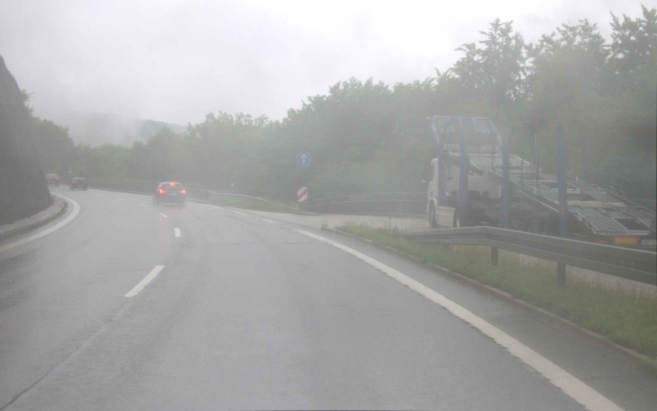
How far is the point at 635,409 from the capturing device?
794 centimetres

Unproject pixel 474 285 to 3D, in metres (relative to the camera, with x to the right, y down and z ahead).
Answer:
(2.19, 1.23, 17.36)

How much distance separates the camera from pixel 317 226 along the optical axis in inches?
2342

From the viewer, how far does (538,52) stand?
75579mm

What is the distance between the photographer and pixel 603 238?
1051 inches

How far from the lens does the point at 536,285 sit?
49.4 ft

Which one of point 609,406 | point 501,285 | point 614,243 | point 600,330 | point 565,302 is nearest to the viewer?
point 609,406

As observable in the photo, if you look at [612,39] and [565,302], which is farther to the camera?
[612,39]

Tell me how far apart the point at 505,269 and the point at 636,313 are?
6.28 metres

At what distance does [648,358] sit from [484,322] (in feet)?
10.6

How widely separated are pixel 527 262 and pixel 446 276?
133 centimetres

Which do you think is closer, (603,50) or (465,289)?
(465,289)

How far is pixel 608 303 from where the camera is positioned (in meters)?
12.6

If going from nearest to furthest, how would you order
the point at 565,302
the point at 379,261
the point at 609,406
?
the point at 609,406, the point at 565,302, the point at 379,261

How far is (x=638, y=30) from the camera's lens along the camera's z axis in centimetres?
6706

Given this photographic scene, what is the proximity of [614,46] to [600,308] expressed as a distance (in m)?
57.3

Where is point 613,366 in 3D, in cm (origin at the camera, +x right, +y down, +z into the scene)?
(238, 136, 974)

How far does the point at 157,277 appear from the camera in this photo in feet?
62.7

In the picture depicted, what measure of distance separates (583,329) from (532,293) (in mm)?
2756

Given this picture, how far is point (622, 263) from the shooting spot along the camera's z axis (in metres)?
26.4

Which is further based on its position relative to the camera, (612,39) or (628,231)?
(612,39)

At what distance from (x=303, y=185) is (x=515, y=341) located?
4842 centimetres

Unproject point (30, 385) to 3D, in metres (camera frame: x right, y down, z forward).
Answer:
(-2.27, 1.41, 9.02)
